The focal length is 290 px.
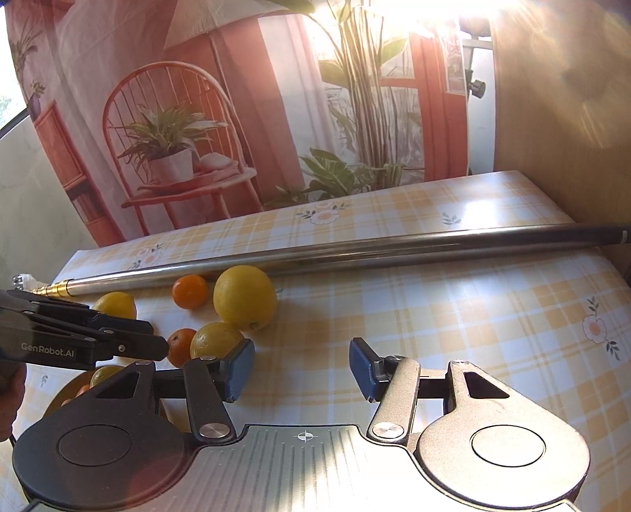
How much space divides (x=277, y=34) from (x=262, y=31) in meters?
0.032

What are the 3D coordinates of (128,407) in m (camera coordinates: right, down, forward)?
(-0.042, 0.032, 0.057)

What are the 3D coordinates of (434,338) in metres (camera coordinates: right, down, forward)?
(0.101, 0.048, 0.206)

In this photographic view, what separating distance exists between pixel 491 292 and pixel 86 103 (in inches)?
37.75

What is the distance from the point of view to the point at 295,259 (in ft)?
0.923

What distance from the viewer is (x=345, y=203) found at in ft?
1.284

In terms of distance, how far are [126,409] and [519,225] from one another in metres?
0.375

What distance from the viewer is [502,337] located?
0.187m

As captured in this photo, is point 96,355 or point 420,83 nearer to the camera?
point 96,355

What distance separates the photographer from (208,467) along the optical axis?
0.043 metres

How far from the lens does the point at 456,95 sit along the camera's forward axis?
452 mm

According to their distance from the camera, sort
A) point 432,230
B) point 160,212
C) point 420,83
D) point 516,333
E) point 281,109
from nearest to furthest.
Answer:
point 516,333 → point 432,230 → point 420,83 → point 281,109 → point 160,212

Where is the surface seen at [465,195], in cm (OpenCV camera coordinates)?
(21.5, -10.6, 33.9)

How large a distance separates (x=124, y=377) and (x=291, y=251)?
0.724 ft

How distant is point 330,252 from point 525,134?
380mm

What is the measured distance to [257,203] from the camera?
2.415 feet

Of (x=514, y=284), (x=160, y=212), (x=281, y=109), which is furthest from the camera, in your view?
(x=160, y=212)

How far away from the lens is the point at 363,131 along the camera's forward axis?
0.559m

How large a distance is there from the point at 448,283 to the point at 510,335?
0.246 feet

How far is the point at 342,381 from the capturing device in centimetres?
20.3

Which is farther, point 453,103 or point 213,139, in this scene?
point 213,139

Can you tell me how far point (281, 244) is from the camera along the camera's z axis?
348mm
